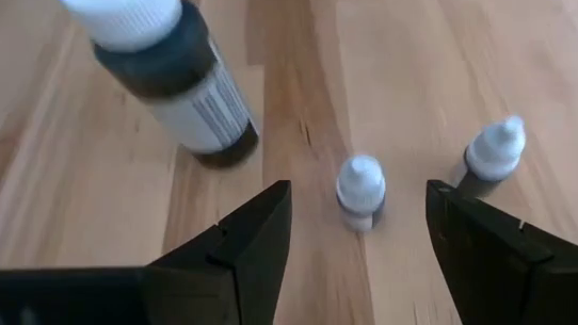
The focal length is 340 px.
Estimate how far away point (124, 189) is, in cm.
16.5
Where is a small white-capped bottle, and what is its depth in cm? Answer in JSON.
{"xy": [360, 181], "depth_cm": 11.1}
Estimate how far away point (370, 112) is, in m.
0.17
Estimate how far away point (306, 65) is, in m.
0.19
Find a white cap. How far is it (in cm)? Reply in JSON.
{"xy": [496, 147], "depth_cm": 11.8}
